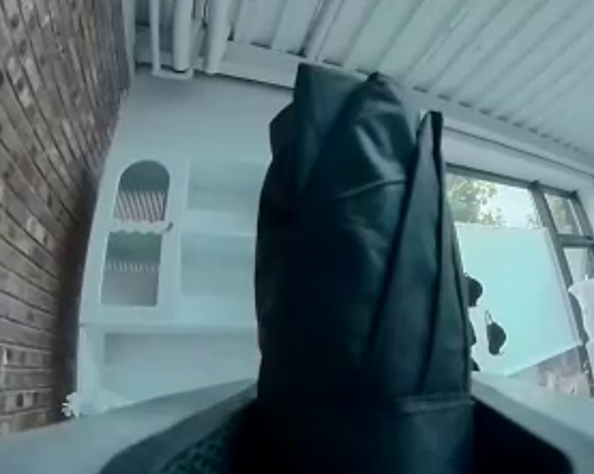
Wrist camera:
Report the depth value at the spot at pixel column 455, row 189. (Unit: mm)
That's 2524 millimetres.

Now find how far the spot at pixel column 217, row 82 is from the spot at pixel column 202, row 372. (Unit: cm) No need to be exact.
My estimate is 154 centimetres.

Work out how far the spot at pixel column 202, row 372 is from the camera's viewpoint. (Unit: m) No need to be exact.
The camera is 1.23 metres from the spot at pixel column 202, row 372.

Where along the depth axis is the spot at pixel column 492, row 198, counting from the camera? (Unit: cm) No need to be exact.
Roughly 263 centimetres from the viewpoint.

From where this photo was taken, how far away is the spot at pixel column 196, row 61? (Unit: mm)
1633 millimetres from the camera.

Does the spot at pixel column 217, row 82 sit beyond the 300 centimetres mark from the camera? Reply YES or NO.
NO

